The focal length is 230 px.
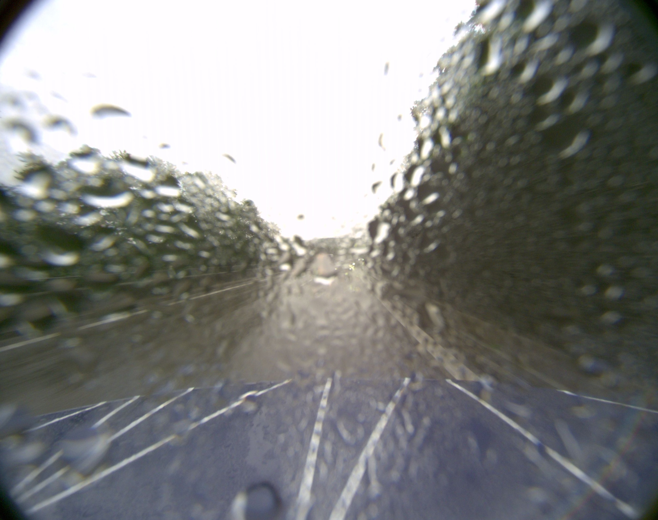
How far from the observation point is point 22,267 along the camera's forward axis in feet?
33.9

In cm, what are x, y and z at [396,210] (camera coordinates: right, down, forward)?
(520, -405, 1808)

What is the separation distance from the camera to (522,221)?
4.43 m

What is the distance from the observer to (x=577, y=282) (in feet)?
10.5

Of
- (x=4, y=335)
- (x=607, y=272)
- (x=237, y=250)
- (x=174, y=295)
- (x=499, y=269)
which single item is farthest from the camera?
(x=237, y=250)

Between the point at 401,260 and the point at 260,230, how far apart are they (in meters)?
26.7

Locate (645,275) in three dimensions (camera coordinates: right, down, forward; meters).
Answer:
(3.43, 0.14, 2.52)

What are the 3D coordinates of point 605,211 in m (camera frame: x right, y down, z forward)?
(3.62, -0.67, 3.04)

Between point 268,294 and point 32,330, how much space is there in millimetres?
7316

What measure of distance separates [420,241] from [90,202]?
22.5 m

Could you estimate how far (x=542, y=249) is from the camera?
12.7 ft

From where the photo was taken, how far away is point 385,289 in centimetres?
1125

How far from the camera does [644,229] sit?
258 cm

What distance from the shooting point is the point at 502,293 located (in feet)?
14.8

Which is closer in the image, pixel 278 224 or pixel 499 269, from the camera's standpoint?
pixel 499 269

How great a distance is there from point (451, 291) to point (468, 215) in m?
2.17

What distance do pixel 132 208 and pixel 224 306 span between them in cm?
1420

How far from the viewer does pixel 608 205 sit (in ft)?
9.79

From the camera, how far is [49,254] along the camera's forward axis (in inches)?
462

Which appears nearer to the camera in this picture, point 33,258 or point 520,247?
point 520,247

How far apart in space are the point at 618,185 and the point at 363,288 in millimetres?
10353

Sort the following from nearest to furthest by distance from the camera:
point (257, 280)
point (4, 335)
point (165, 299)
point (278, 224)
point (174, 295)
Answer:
1. point (4, 335)
2. point (165, 299)
3. point (174, 295)
4. point (257, 280)
5. point (278, 224)

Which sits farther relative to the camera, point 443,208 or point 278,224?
point 278,224
